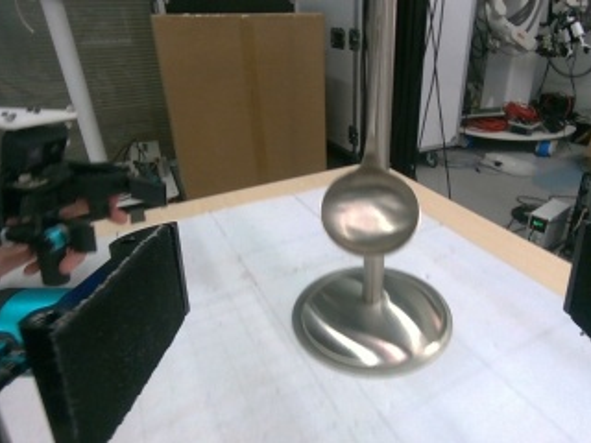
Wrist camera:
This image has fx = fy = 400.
### Give the depth of the ladle bowl at column 370, row 209 relative to the camera.
(A) 8 cm
(B) 15 cm
(C) 29 cm
C

### If you measured from the camera, would point column 460, row 91 or point column 76, row 246 be closer?
(A) point column 76, row 246
(B) point column 460, row 91
A

### Say which is more distant from the camera: point column 512, row 325 or point column 351, row 143.
(A) point column 351, row 143
(B) point column 512, row 325
A

### If I'm looking through this camera, how far away is point column 76, row 139?
(A) 121 cm
(B) 65 cm
(C) 227 cm
(D) 34 cm
C

